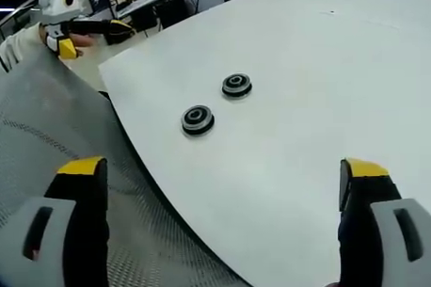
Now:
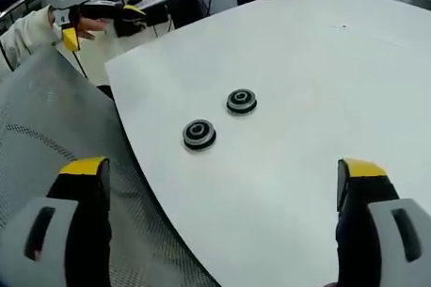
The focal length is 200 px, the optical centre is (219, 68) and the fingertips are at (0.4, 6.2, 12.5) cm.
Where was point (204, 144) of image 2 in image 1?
[203, 129]
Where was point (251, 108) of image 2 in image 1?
[246, 91]
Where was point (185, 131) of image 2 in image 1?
[184, 116]
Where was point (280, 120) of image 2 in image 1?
[276, 101]
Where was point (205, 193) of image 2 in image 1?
[207, 177]
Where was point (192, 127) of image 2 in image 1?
[190, 113]
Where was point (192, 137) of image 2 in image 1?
[190, 122]
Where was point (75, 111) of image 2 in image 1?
[72, 108]
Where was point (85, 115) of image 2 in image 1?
[81, 112]
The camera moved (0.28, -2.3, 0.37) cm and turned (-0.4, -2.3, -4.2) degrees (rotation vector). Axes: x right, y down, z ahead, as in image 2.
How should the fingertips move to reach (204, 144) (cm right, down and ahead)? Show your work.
Same point in image 1: (203, 129)
Lens distortion: too large to triangulate
Depth by eye ≈ 23.4 cm
Right of the camera ≈ -1.8 cm
Down from the camera ≈ 9.3 cm
From the fingertips = (right, down, depth) - fingertips = (-1.8, 9.3, 23.4) - (0.4, 6.2, 12.5) = (-2.2, 3.1, 10.9) cm
Between the fingers? no
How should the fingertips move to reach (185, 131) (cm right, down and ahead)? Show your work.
Same point in image 1: (184, 116)
Lens distortion: small
With the camera's turn undone = (184, 116) rotated by (0.4, 2.3, 4.2) degrees = (189, 112)
Disparity in y = 112 - 131 = -19 px
Pixels from centre = 112 - 68 = 44 px
Depth = (focal length × move down - pixels from centre × move ahead) / disparity = (200 × (-2.3) - 44 × 0.37) / (-19) = (-460 - 16.28) / (-19) = -476.28 / (-19) = 25.1 cm
Right of the camera ≈ -4.4 cm
Down from the camera ≈ 8.2 cm
From the fingertips = (right, down, depth) - fingertips = (-4.4, 8.2, 25.1) - (0.4, 6.2, 12.5) = (-4.8, 2.0, 12.6) cm
Between the fingers? no
